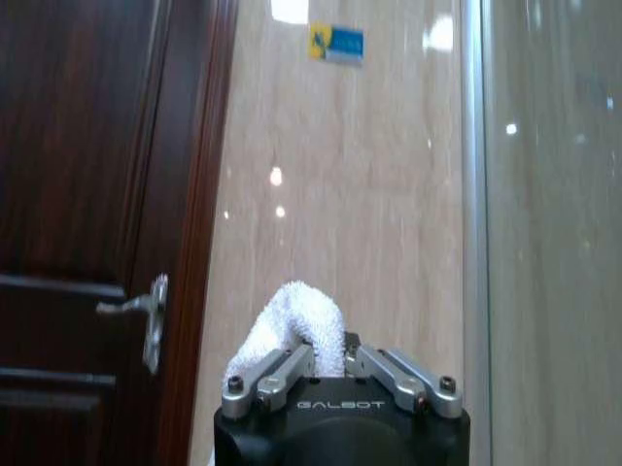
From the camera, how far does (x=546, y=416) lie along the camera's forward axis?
51.7cm

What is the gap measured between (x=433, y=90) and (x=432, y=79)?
22 millimetres

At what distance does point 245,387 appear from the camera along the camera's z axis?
0.126m

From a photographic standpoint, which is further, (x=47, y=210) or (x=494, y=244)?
(x=47, y=210)

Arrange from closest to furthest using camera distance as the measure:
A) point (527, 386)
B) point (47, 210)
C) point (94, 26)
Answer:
point (527, 386), point (47, 210), point (94, 26)

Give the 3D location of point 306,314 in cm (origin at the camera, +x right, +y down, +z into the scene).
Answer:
(-0.5, 3.3, 18.3)

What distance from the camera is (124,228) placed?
0.681 m

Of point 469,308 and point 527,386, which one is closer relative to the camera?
point 527,386

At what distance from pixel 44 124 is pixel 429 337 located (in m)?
0.899

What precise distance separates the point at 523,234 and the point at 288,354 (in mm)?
583

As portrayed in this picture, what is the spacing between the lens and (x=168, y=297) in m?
0.658

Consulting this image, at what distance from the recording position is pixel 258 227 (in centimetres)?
61.3

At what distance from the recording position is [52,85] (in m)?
0.710

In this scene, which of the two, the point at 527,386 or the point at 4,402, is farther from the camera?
the point at 4,402

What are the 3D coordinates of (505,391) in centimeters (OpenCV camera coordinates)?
(33.2, 20.2, 54.5)

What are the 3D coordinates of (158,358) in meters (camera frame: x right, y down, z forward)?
(-0.319, 0.186, 0.639)

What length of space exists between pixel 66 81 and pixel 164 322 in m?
0.482

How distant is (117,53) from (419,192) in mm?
735

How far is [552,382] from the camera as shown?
518 millimetres

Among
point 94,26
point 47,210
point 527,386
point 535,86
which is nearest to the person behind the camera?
point 527,386

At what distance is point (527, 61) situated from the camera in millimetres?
596

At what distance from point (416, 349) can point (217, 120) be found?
517 millimetres

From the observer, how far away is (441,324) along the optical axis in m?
0.633
